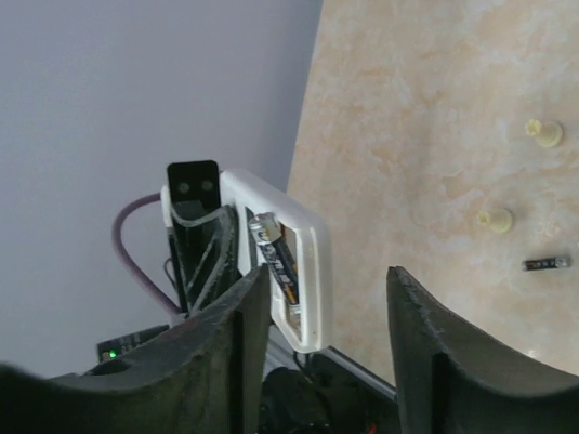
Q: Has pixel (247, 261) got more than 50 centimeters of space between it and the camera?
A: No
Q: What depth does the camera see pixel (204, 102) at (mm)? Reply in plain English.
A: From the viewpoint of this photo, pixel (204, 102) is 725 millimeters away.
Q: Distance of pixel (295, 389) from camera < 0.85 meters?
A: Yes
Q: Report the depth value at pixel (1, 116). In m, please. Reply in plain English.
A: Relative to the camera, pixel (1, 116) sits at a depth of 0.597 meters.
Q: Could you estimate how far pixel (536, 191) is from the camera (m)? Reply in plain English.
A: In this image, the depth of pixel (536, 191) is roughly 0.418 meters.
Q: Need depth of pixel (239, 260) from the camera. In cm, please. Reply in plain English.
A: Along the camera's viewing axis, pixel (239, 260) is 25.5 centimeters out.
